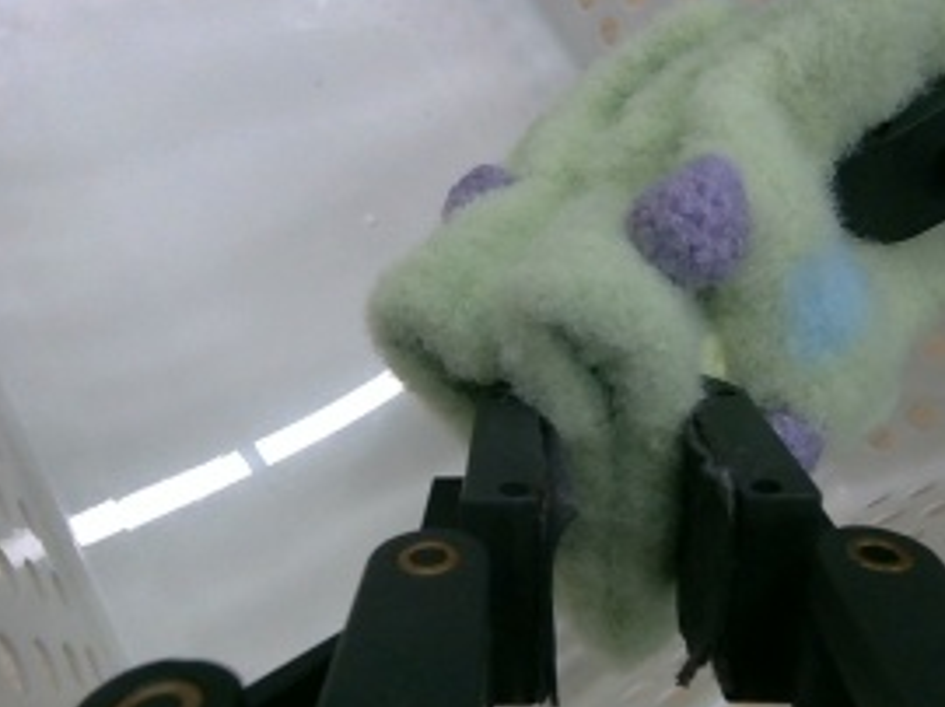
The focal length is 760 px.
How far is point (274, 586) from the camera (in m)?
0.17
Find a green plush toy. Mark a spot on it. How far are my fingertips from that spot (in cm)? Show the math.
Where the fingertips would meet: at (610, 432), depth ~ 11.4 cm
Green plush toy: at (680, 295), depth ~ 9.2 cm
Forward = object depth - fingertip depth = 9.2 - 11.4 = -2.2 cm
Right of the fingertips ~ 0.7 cm
Down from the fingertips ~ -1.8 cm
Total distance = sqrt(forward**2 + right**2 + down**2) = sqrt((-2.2)**2 + 0.7**2 + (-1.8)**2) = 2.9 cm
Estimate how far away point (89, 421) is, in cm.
16.8
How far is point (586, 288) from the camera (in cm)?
8.6
